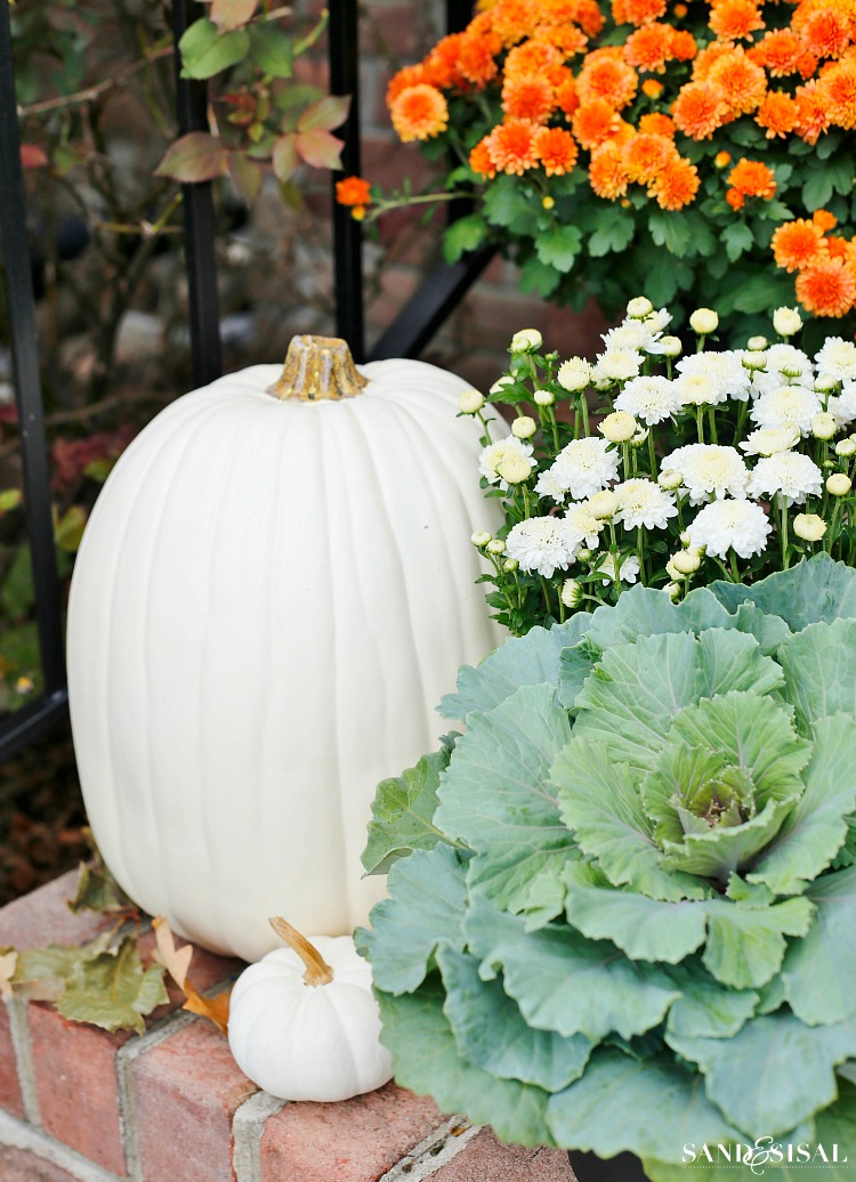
Would you mind estimating how wide the pumpkin stem at x=319, y=370 is? -> 0.052 m
Would the large white pumpkin at x=271, y=636 make it through a 0.49 m-wide passage? Answer yes or no. -> Yes
How far away from the viewer does the pumpkin stem at x=319, y=370 sit? -> 1.160 m
The white chrysanthemum flower at x=731, y=528: how long? -> 0.045 m
Depth estimate for the white chrysanthemum flower at x=731, y=528, please. -> 1.004 m
Longest side of the large white pumpkin at x=271, y=636 — how long? -> 0.341 m
Tell me the distance from the viewpoint to the large white pumpkin at x=271, y=636. -> 1.081 m
